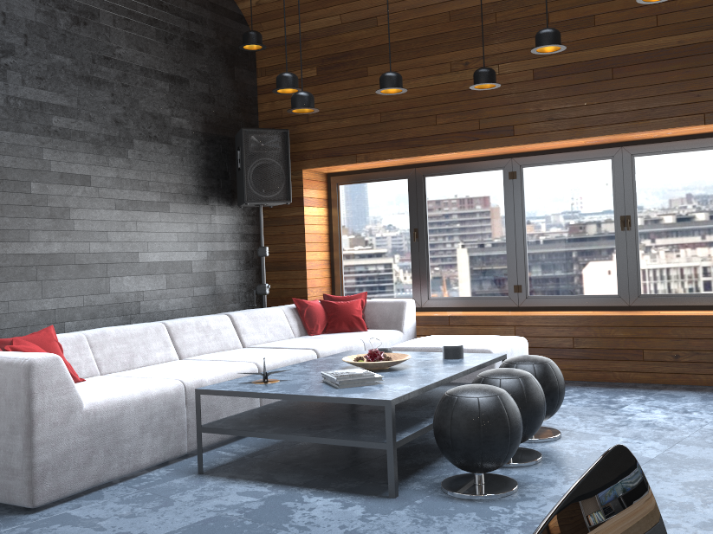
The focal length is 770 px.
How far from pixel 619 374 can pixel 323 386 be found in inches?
125

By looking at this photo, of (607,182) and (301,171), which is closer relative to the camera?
(607,182)

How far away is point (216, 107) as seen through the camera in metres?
7.14

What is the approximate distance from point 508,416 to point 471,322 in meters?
3.33

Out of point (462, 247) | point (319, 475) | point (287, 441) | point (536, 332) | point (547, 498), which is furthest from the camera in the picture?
point (462, 247)

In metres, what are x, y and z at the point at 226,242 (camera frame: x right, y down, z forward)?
(-1.22, -0.23, 7.21)

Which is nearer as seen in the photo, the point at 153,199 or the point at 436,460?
the point at 436,460

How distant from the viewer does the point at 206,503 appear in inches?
136

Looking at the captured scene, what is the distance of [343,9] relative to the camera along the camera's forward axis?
711 cm

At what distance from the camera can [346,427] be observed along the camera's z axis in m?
3.76

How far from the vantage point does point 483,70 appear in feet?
16.7

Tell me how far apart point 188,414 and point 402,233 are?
3.68 meters

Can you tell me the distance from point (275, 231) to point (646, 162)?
11.5 feet

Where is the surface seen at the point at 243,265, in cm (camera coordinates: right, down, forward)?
(-109, -2, 744)

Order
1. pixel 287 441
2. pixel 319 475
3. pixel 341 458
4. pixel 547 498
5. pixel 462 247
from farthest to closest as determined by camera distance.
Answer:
pixel 462 247, pixel 287 441, pixel 341 458, pixel 319 475, pixel 547 498

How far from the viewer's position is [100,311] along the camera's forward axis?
5879 millimetres

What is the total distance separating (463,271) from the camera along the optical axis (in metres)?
7.18

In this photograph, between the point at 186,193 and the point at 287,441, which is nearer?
the point at 287,441

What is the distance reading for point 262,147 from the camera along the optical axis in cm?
698

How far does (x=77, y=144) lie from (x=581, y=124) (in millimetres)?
3927

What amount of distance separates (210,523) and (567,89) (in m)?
4.54

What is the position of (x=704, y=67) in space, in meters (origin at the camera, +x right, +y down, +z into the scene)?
(2.61, -1.49, 5.69)

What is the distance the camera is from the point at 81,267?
574cm
